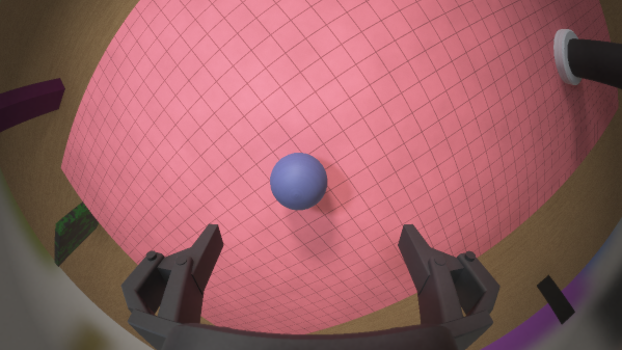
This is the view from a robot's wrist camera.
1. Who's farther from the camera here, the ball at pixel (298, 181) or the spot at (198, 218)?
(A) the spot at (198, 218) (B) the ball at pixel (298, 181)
A
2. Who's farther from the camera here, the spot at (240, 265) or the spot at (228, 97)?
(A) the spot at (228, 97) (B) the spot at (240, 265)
B
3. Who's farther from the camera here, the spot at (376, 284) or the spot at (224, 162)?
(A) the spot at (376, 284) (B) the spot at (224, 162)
A
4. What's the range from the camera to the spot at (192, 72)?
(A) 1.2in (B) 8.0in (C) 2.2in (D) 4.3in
B
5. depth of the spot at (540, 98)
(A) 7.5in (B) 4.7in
A
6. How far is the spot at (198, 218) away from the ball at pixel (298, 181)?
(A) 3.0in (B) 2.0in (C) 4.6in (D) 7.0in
D
